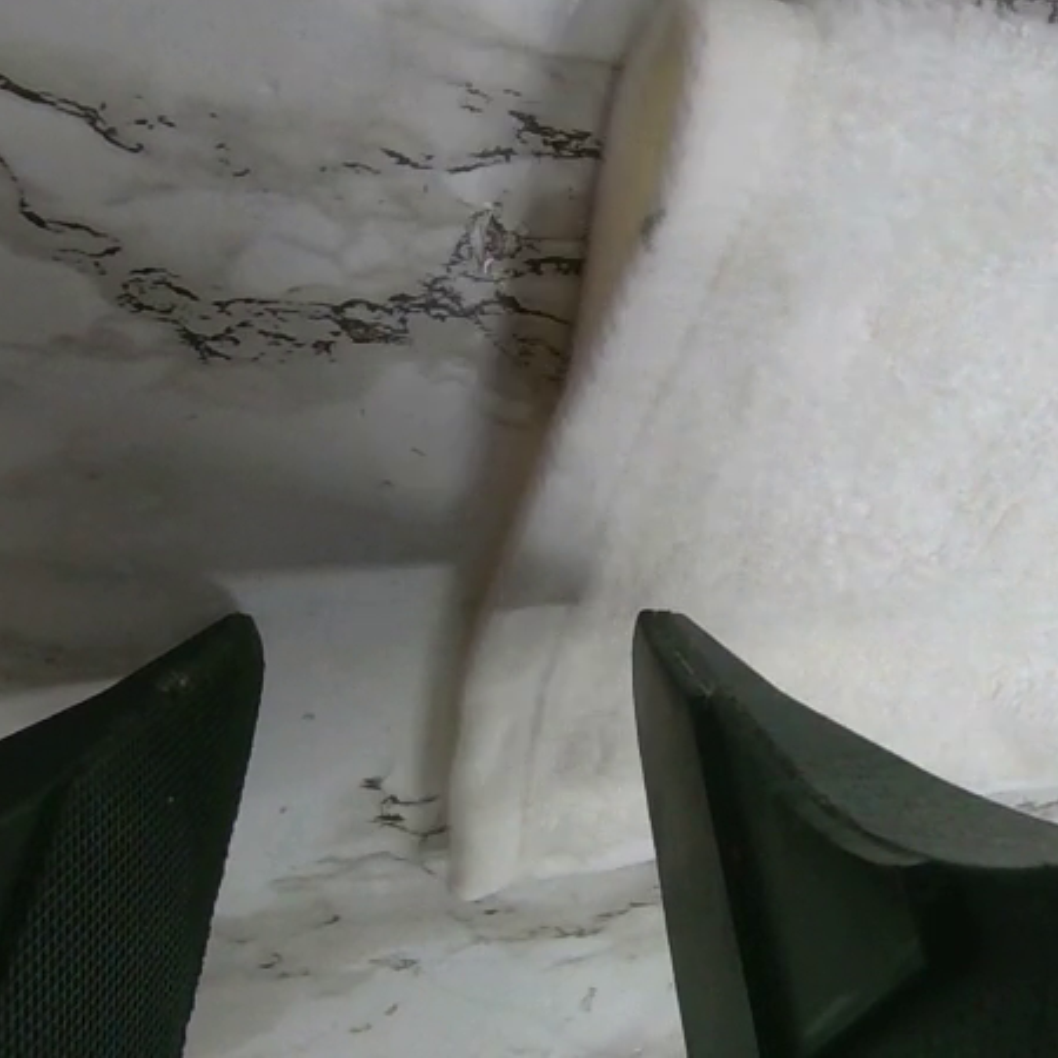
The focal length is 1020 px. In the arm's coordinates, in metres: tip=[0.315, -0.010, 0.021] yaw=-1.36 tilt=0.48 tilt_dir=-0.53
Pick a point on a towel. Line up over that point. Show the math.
Towel: at (1014, 429)
Where the gripper would land: (423, 594)
Offset right in the image ≈ 0.107 m
Offset up in the image ≈ 0.013 m
Image right, in the arm's axes = (cos(yaw), sin(yaw)) = (cos(-1.36), sin(-1.36)) = (0.209, -0.978)
Image up, in the arm's axes = (-sin(yaw), cos(yaw)) = (0.978, 0.209)
Move = offset right × image right + offset up × image up = 0.107 × (0.209, -0.978) + 0.013 × (0.978, 0.209) = (0.035, -0.102) m
Goal = tip + move = (0.315, -0.010) + (0.035, -0.102) = (0.350, -0.112) m
Length of the move = √(0.035² + (-0.102)²) = 0.108 m
Already lined up (within 0.02 m)? 0.108 ≥ 0.02, so no
